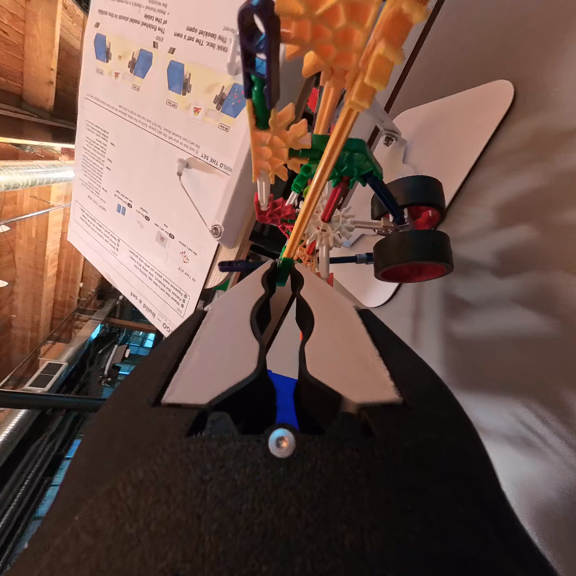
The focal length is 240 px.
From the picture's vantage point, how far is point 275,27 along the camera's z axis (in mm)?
66

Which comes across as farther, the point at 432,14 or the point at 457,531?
the point at 432,14

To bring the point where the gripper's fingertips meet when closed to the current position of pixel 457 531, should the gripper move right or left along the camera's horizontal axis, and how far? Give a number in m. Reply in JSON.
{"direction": "right", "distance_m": 0.028}

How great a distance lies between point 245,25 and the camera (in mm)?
69

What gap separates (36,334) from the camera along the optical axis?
4.17 metres

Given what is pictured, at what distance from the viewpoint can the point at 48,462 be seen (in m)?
4.61

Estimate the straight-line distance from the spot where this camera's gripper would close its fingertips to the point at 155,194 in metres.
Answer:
0.21

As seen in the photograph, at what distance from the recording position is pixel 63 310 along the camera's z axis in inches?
196.57

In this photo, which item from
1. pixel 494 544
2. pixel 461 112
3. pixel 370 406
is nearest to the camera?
pixel 494 544

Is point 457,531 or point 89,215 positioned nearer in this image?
point 457,531

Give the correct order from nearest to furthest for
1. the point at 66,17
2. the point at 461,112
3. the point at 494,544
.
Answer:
the point at 494,544, the point at 461,112, the point at 66,17

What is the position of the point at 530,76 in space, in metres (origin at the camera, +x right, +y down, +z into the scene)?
(0.187, -0.163, 0.186)

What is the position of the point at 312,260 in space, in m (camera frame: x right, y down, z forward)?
(0.016, -0.018, 0.159)

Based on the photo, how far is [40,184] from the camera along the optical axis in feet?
8.63

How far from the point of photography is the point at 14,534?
394.0cm

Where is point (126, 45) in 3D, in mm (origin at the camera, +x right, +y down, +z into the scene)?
(-169, -255, 254)

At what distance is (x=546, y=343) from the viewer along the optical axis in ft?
0.45

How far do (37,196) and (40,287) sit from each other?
1.47m

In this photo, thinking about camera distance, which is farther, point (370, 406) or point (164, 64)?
point (164, 64)

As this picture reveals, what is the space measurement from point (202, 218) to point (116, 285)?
185 mm

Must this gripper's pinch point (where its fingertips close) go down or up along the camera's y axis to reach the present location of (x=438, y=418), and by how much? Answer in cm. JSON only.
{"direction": "down", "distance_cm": 4.7}

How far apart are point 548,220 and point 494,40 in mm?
200

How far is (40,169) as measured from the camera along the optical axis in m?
2.59

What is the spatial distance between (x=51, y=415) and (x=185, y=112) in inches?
275.39

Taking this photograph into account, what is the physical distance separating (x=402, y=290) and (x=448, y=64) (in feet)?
0.85

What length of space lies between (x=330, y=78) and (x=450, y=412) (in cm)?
10.5

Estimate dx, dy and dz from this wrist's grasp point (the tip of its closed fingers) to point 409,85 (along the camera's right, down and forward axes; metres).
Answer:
(0.161, -0.251, 0.168)
